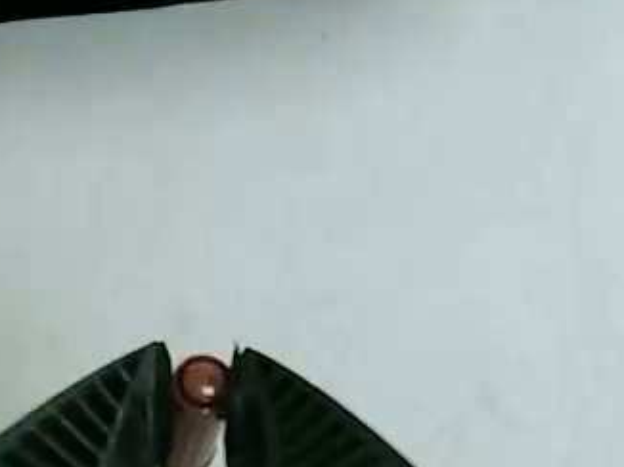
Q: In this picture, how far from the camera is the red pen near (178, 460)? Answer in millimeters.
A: 143 mm
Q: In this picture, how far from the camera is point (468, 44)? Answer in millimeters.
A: 409 mm
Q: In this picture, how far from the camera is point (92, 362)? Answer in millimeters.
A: 362 mm
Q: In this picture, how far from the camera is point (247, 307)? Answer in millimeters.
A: 367 mm
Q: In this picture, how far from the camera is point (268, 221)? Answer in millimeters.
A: 382 mm
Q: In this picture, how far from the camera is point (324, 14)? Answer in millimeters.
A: 421 mm
